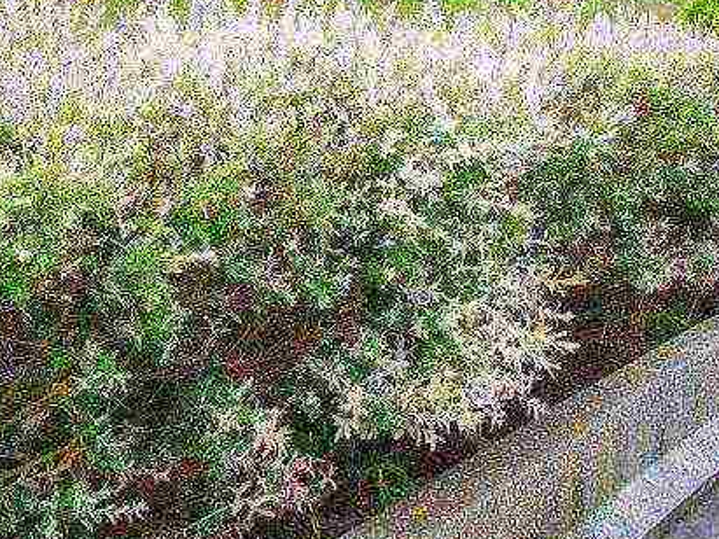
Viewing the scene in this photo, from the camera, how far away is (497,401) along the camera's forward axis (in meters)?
4.07

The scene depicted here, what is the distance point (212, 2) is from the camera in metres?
5.67

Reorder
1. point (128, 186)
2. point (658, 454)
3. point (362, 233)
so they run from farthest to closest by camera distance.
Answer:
point (658, 454) → point (362, 233) → point (128, 186)

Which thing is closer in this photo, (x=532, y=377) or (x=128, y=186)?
(x=128, y=186)

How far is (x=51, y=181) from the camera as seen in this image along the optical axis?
2864 mm

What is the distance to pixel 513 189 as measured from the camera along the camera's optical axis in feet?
14.2

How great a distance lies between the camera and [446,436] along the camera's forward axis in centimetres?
438

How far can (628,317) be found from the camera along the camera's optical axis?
5601 mm

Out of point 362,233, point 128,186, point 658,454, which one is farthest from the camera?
point 658,454

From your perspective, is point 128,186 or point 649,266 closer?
point 128,186

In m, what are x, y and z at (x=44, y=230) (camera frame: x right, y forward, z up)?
(-0.75, 2.82, 0.09)

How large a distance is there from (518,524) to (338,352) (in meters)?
0.78

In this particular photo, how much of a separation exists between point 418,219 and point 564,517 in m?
1.15

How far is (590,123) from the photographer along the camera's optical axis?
186 inches

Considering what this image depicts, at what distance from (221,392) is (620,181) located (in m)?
2.38

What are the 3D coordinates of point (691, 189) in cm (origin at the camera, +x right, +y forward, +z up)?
(156, 567, 37)

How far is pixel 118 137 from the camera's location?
3195 mm

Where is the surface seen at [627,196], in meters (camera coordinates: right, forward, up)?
(1.14, 5.12, 0.31)

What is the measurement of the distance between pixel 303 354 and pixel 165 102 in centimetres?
88

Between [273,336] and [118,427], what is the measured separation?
1.91ft

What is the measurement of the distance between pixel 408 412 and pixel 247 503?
0.70 metres

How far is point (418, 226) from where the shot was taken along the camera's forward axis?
3851 millimetres

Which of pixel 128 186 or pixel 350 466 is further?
pixel 350 466
